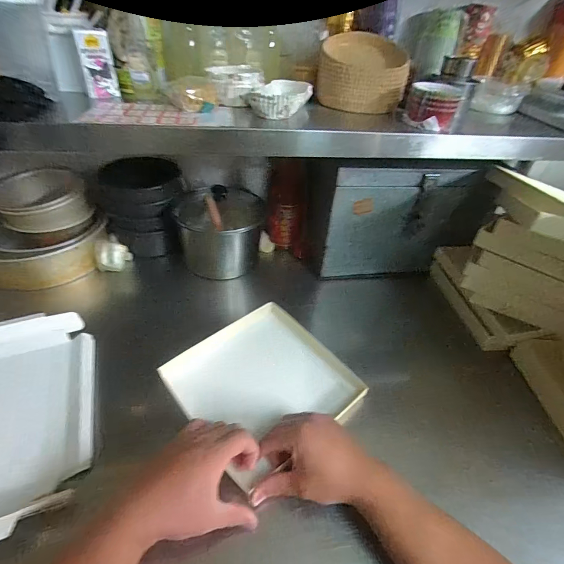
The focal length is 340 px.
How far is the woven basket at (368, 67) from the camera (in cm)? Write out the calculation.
Endpoints: (317, 73), (409, 73)
Physical size ≈ 16.1 cm
Size in the image = 409 − 317 = 92 px
Depth = focal length × physical size / size in the image = 340 × 16.1 / 92 = 59.5 cm
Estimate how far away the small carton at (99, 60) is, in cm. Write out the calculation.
Endpoints: (88, 29), (105, 99)
Physical size ≈ 11.2 cm
Size in the image = √((105 − 88)² + (99 − 29)²) = 72 px
Depth = focal length × physical size / size in the image = 340 × 11.2 / 72 = 52.9 cm
